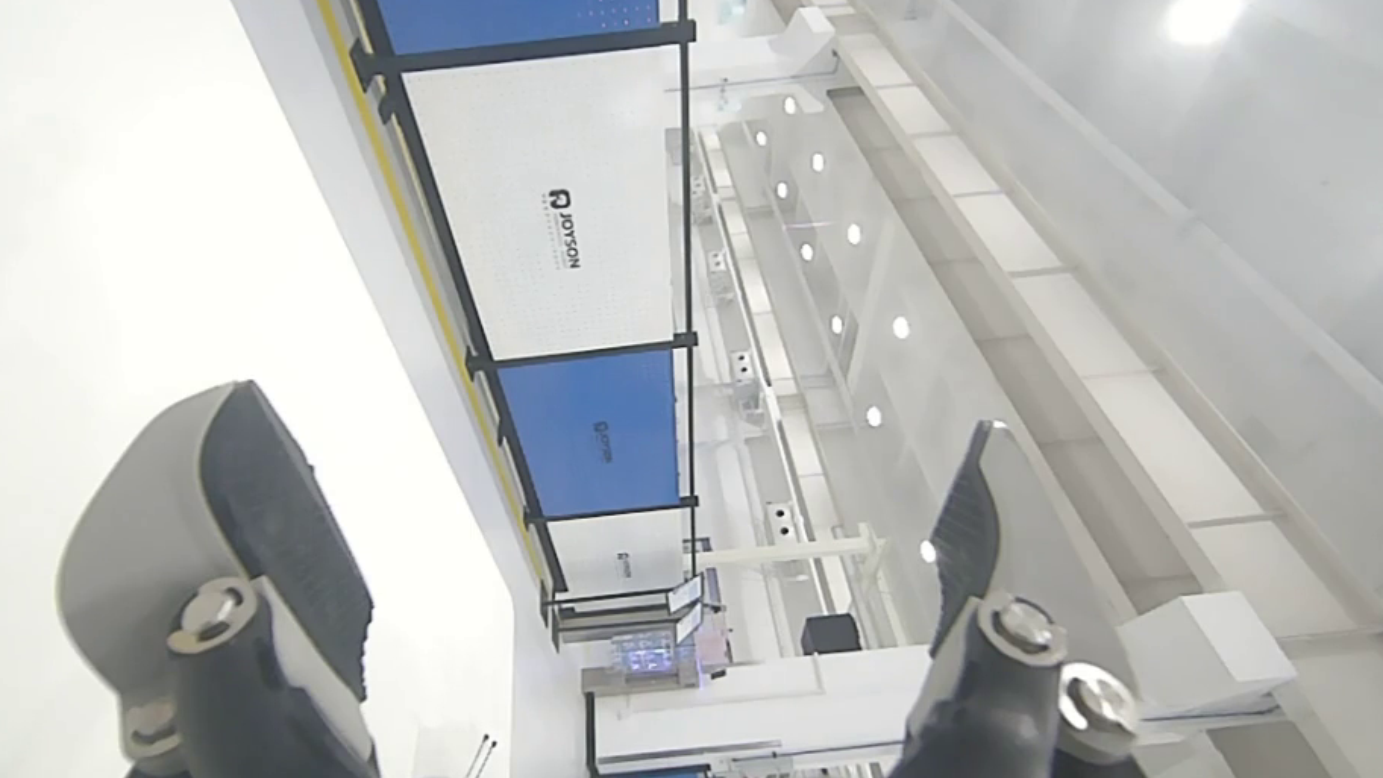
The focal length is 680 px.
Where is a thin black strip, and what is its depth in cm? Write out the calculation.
Location: (661, 35)
Edges: (374, 67), (695, 30)
Span in the image = √((695 - 374)² + (67 - 30)²) = 323 px
Real span ≈ 103.7 cm
Depth = focal length · real span / span in the image = 680 · 103.7 / 323 = 218.3 cm
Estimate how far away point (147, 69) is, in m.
0.32
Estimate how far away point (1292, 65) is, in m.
2.51
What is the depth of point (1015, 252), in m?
4.04
